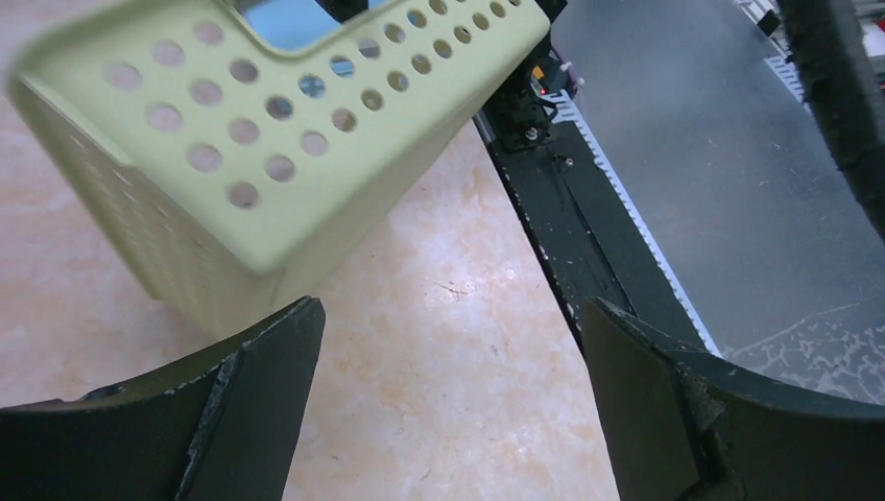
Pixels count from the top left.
Euclidean distance, fingertips → the yellow container at (x=235, y=169), in mm? Answer in JSON.
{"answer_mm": 79}
